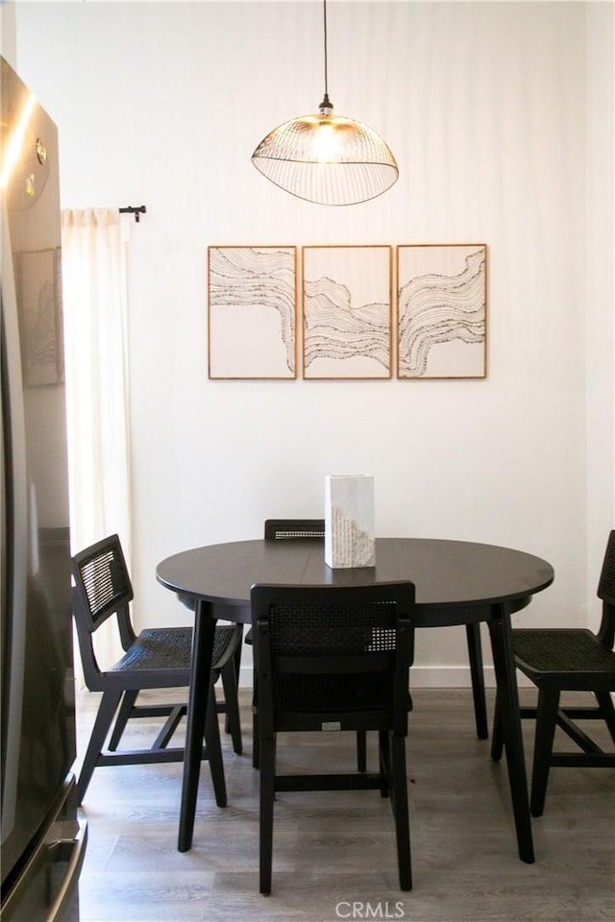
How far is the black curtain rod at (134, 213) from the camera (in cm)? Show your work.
Edges: (118, 212), (146, 210)
Physical span ≈ 13.8 cm
Apparent span = √((146 − 118)² + (212 − 210)²) = 28 px
Focal length ≈ 630 px
Distance from the camera = focal length × physical span / apparent span = 630 × 13.8 / 28 = 310.5 cm
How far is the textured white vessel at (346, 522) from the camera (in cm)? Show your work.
Edges: (350, 475), (349, 569)
Physical span ≈ 30.6 cm
Apparent span = √((350 − 349)² + (569 − 475)²) = 94 px
Distance from the camera = focal length × physical span / apparent span = 630 × 30.6 / 94 = 205.1 cm
